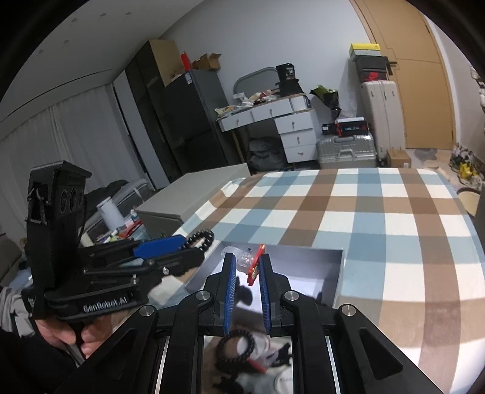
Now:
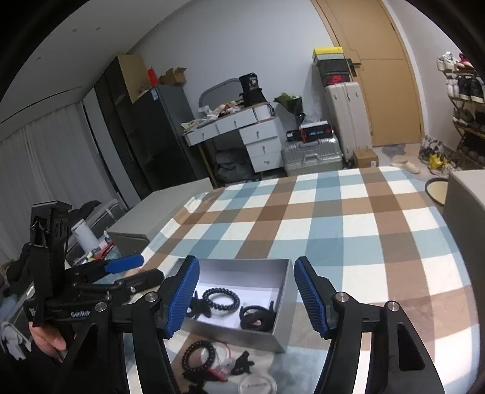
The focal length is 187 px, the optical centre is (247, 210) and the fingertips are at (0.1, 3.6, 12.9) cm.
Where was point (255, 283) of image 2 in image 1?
[300, 272]
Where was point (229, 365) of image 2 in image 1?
[272, 356]
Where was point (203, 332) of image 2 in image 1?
[241, 320]
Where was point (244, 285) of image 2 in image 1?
[289, 273]
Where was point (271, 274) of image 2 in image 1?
[316, 264]
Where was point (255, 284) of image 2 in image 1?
[300, 273]
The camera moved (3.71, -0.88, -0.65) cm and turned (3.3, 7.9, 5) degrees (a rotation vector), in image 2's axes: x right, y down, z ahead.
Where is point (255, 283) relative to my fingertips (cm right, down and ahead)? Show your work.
In image 1: (300, 272)
Lens distortion: too large to triangulate
Depth by eye: about 25.3 cm
Right of the camera: about 1.1 cm
Down from the camera: about 10.4 cm
From the fingertips = (right, down, depth) - fingertips = (1.1, 10.4, 25.3) - (0.1, 3.6, 12.9) = (1.0, 6.8, 12.4) cm
Between the fingers? no
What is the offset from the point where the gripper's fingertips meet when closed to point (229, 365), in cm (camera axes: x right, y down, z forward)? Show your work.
In image 1: (272, 356)
Lens distortion: too large to triangulate
Depth by eye: about 15.9 cm
Right of the camera: about -2.0 cm
Down from the camera: about 17.6 cm
From the fingertips = (right, down, depth) - fingertips = (-2.0, 17.6, 15.9) - (0.1, 3.6, 12.9) = (-2.1, 14.0, 3.0) cm
Between the fingers? no
